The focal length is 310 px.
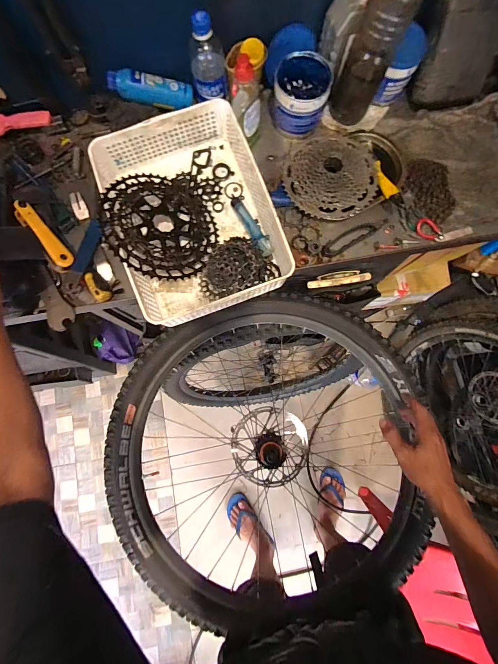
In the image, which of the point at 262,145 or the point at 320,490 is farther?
the point at 320,490

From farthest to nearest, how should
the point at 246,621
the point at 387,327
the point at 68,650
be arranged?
the point at 387,327 → the point at 246,621 → the point at 68,650

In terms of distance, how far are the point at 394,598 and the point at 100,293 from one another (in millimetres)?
774

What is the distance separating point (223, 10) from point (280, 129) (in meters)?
0.199

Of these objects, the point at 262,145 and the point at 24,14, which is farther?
the point at 262,145

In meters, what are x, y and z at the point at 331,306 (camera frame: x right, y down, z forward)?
(0.180, -0.055, 0.689)

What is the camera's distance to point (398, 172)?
61.1cm

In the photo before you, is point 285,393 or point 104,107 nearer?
point 104,107

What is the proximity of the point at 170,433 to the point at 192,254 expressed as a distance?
1.033 metres

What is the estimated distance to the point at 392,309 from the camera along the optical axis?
140.8cm

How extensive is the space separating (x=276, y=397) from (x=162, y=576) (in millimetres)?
778

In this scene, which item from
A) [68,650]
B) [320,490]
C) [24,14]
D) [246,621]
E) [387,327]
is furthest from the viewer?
[387,327]

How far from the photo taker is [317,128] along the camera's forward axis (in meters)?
0.646

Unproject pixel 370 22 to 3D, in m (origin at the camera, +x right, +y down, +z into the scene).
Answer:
(0.184, -0.466, 0.474)

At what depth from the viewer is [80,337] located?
1.151 m

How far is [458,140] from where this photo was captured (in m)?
0.635

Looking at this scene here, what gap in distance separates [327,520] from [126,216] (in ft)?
4.147

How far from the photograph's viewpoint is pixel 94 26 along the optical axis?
19.59 inches

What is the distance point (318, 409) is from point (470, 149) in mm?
1030

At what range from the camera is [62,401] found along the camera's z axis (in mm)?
1393

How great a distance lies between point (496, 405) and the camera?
3.477ft

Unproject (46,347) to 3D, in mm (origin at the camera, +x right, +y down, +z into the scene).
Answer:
(-608, 48, 944)

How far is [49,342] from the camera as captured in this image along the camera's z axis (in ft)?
3.138
